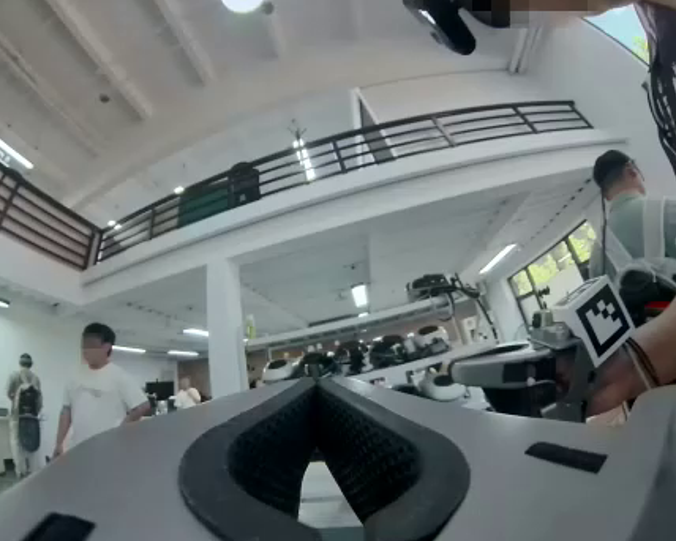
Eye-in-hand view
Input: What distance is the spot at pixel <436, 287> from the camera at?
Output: 1.830 metres.
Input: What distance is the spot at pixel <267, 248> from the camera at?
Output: 2.102 metres.
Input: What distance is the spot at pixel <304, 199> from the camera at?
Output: 2.067 metres.
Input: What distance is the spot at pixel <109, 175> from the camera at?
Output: 3.185 metres.
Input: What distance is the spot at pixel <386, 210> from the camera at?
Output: 2.034 metres.
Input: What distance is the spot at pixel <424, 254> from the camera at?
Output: 3.647 metres.
